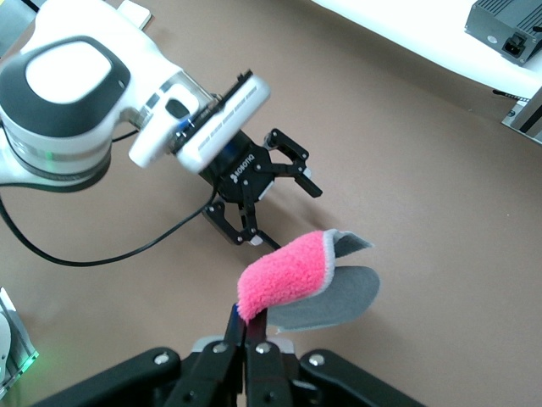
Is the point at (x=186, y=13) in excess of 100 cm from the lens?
no
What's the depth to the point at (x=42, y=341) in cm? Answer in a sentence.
The point at (x=42, y=341) appears at a camera distance of 67.0 cm.
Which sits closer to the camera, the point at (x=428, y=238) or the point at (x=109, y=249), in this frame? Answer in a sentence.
Between the point at (x=428, y=238) and the point at (x=109, y=249), the one closer to the camera is the point at (x=428, y=238).
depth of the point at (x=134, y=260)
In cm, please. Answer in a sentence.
The range from the camera to the point at (x=134, y=260) is 65.7 cm.
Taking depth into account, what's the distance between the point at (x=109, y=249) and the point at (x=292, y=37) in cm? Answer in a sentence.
As the crow flies, the point at (x=109, y=249) to the point at (x=292, y=37) is 58.8 cm.
